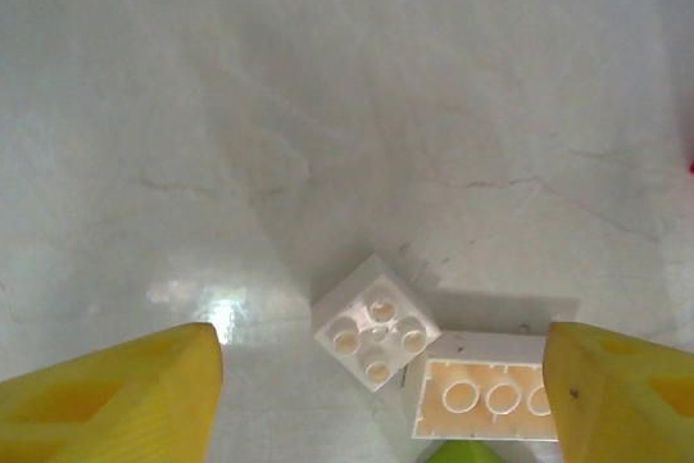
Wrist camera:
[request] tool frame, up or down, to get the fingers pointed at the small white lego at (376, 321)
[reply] Down.
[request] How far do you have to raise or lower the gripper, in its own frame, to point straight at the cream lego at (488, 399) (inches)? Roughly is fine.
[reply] Down 3 in.
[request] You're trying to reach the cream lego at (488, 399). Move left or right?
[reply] Right.
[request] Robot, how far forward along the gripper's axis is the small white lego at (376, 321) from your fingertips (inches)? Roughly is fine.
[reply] 2 in.
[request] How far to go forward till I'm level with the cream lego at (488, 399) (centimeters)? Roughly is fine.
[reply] 5 cm.
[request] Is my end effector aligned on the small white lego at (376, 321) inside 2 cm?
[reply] No.
